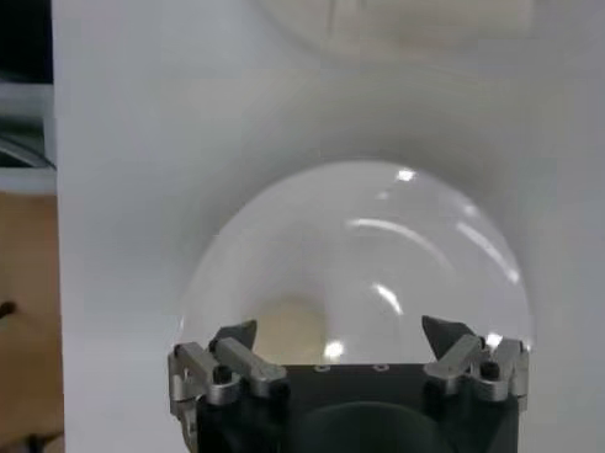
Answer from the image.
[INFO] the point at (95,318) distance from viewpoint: 368 millimeters
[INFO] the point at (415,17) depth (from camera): 364 millimeters
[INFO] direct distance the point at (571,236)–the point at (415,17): 253 millimeters
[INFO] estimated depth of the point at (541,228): 374 millimeters
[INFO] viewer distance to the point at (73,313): 367 millimeters
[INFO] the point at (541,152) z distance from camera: 371 millimeters
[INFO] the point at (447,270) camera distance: 367 millimeters
